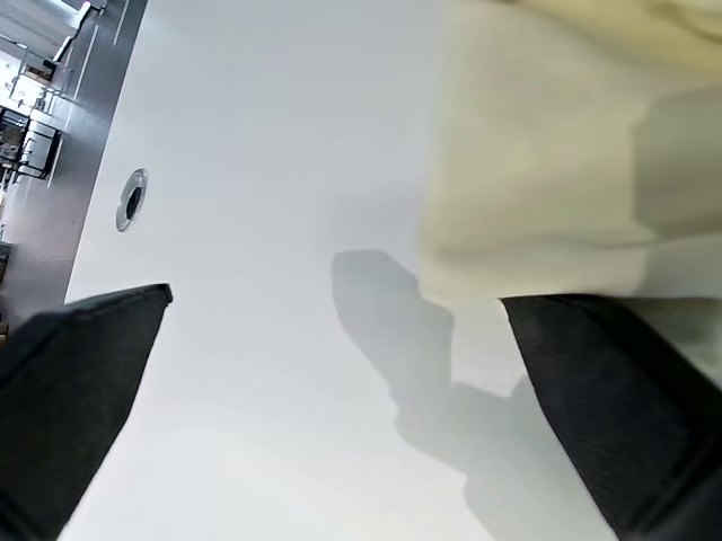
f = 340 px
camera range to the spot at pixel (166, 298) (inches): 3.8
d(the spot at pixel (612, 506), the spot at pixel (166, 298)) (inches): 4.5
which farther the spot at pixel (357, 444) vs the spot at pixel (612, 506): spot at pixel (357, 444)
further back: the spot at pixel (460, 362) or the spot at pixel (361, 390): spot at pixel (361, 390)
